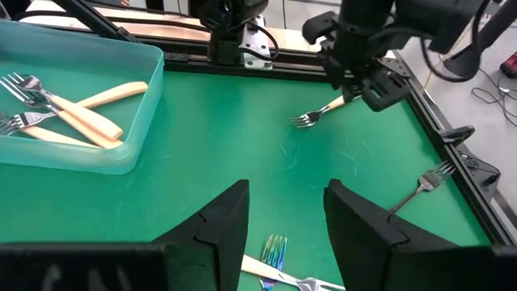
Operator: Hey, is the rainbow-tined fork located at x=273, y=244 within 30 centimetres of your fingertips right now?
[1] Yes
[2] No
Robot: [1] Yes
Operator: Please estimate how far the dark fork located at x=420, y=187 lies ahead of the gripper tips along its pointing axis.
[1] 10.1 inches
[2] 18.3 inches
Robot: [1] 10.1 inches
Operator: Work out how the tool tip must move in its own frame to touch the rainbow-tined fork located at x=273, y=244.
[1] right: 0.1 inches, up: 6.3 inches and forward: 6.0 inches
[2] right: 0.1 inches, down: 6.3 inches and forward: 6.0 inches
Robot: [2] right: 0.1 inches, down: 6.3 inches and forward: 6.0 inches
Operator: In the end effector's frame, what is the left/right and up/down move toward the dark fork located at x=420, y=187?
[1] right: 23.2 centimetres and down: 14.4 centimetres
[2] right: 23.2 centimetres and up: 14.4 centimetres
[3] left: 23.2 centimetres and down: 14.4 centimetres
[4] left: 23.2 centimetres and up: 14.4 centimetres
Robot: [1] right: 23.2 centimetres and down: 14.4 centimetres
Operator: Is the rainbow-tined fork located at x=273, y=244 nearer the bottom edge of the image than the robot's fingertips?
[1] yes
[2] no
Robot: [1] yes
